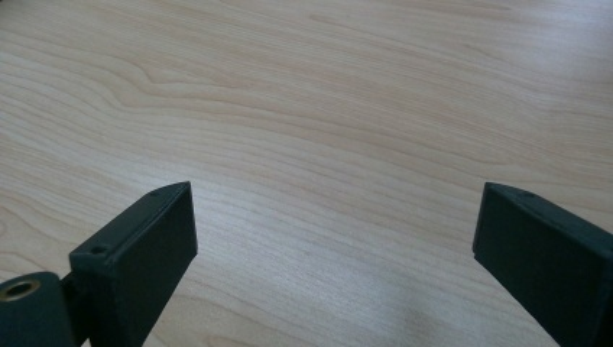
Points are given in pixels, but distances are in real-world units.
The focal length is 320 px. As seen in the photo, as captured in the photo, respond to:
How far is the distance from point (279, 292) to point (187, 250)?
0.201ft

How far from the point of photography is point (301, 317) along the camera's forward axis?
0.131 m

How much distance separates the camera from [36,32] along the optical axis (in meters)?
0.255

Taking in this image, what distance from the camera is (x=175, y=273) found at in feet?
0.267

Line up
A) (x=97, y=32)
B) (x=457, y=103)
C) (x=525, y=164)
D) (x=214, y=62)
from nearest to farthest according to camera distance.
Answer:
(x=525, y=164) < (x=457, y=103) < (x=214, y=62) < (x=97, y=32)

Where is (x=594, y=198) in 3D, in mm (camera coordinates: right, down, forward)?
(140, 13, 152)

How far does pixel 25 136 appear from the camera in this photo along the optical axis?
0.193 metres

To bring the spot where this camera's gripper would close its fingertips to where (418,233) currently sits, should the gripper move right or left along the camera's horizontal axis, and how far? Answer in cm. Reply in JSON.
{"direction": "right", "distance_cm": 4.4}

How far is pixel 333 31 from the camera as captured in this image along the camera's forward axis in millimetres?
236

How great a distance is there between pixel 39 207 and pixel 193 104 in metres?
0.099

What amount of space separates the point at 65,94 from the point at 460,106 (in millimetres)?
258

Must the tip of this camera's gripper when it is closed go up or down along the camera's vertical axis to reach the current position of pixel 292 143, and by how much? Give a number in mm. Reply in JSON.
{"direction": "up", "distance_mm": 23}

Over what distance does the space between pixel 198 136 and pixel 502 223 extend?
159 millimetres

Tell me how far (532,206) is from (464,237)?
0.072 metres

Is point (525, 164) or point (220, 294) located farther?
point (525, 164)

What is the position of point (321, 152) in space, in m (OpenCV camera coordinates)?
(0.009, -0.011, 0.175)

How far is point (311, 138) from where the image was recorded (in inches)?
7.13

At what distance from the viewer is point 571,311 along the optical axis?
6.6 centimetres

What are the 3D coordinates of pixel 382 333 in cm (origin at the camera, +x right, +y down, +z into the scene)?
(3.1, 6.5, 12.6)

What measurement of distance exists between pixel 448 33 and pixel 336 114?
11.5cm

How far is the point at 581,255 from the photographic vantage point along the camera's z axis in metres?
0.063

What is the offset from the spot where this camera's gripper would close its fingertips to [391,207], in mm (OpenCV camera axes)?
(33, 10, 43)

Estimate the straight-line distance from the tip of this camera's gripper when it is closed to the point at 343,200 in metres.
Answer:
0.048

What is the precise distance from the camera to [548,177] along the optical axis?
160mm

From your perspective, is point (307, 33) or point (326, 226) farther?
point (307, 33)

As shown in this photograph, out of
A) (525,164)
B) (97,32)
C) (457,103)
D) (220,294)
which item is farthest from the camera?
(97,32)

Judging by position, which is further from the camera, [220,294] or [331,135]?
[331,135]
